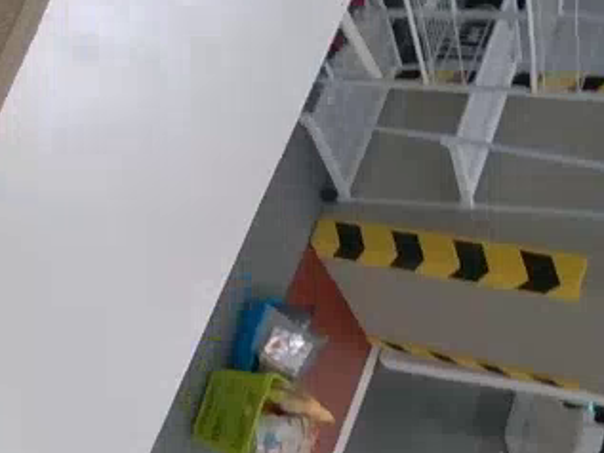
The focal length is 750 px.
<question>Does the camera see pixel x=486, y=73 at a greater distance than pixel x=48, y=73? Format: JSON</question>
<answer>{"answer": true}</answer>
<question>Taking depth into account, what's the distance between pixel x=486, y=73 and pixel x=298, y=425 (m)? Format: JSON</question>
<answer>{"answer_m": 1.07}</answer>
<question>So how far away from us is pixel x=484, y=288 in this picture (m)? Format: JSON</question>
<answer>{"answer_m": 2.25}</answer>
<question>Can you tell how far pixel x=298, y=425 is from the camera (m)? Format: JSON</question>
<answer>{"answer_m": 1.90}</answer>
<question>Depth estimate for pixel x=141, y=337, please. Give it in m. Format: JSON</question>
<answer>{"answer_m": 0.37}</answer>
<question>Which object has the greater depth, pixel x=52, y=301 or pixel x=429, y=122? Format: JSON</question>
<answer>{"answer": "pixel x=429, y=122"}</answer>
